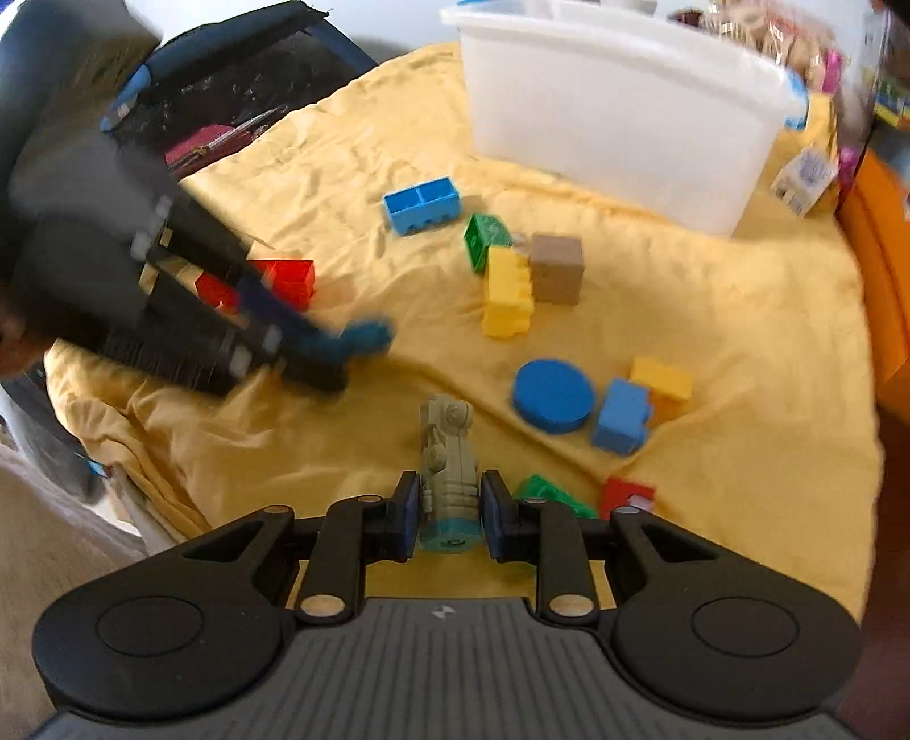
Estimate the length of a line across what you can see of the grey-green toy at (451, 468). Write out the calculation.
Real size ≈ 5.3 cm
Opposite edges: (451, 397), (451, 551)
Apparent size = 551 - 397 = 154 px
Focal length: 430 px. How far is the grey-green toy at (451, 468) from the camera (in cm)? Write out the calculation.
Depth = focal length × real size / apparent size = 430 × 5.3 / 154 = 14.8 cm
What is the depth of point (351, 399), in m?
0.20
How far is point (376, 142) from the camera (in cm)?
35.1
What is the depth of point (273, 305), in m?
0.18
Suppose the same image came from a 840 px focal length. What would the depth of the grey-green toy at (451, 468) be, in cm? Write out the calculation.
Depth = focal length × real size / apparent size = 840 × 5.3 / 154 = 28.9 cm
